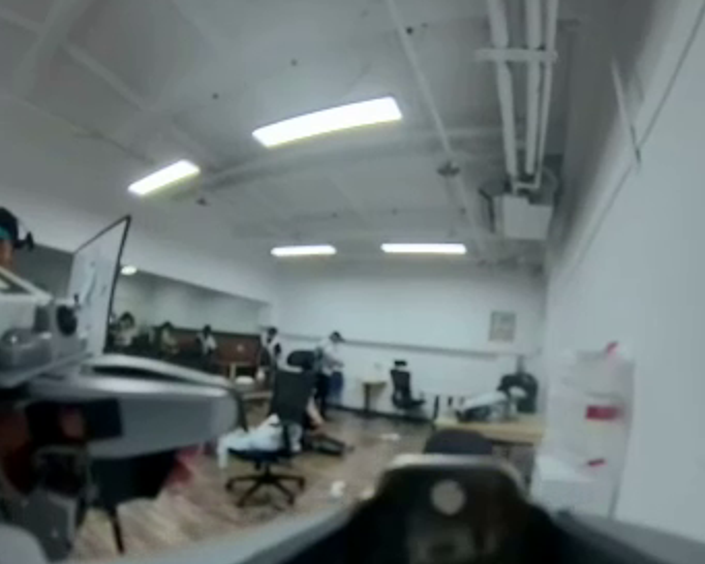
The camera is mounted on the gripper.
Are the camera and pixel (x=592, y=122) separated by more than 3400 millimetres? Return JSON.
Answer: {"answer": false}
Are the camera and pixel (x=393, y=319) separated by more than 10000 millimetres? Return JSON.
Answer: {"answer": false}
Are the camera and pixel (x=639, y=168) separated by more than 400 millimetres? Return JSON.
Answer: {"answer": true}
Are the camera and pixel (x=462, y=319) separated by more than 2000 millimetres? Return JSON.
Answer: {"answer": true}
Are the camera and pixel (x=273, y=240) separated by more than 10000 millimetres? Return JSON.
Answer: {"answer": false}
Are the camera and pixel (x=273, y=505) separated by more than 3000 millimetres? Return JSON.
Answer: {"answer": false}
